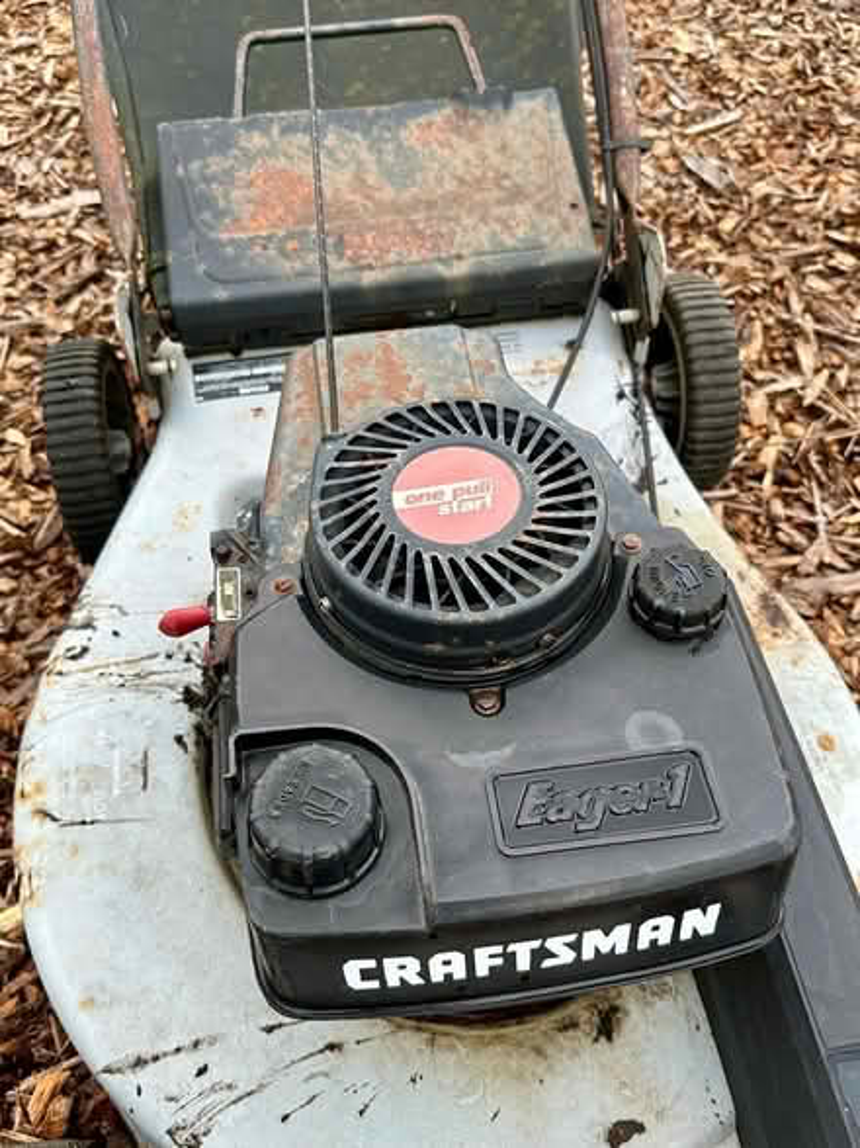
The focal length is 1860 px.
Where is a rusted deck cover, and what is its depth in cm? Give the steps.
Position in the image: (382, 210)
Opposite edges: (167, 233), (581, 198)
Size in pixels = √((581 − 167)² + (233 − 198)²) = 415 px
True size ≈ 30.8 cm
Depth = focal length × true size ÷ size in pixels = 1860 × 30.8 ÷ 415 = 138.0 cm
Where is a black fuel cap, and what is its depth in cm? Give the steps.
Position in the image: (315, 820)
Opposite edges: (315, 742), (315, 896)
Size in pixels = 896 − 742 = 154 px
True size ≈ 7.0 cm
Depth = focal length × true size ÷ size in pixels = 1860 × 7.0 ÷ 154 = 84.5 cm
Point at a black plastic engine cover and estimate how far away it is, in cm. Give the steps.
Position in the image: (515, 806)
Opposite edges: (233, 841), (784, 771)
Size in pixels = √((784 − 233)² + (841 − 771)²) = 555 px
True size ≈ 26.3 cm
Depth = focal length × true size ÷ size in pixels = 1860 × 26.3 ÷ 555 = 88.1 cm
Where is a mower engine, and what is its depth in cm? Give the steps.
Position in the image: (481, 708)
Opposite edges: (341, 339), (587, 984)
Size in pixels = √((587 − 341)² + (984 − 339)²) = 690 px
True size ≈ 33.3 cm
Depth = focal length × true size ÷ size in pixels = 1860 × 33.3 ÷ 690 = 89.8 cm
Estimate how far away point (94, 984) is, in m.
1.058
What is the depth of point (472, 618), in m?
0.883
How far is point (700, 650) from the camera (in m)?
0.920
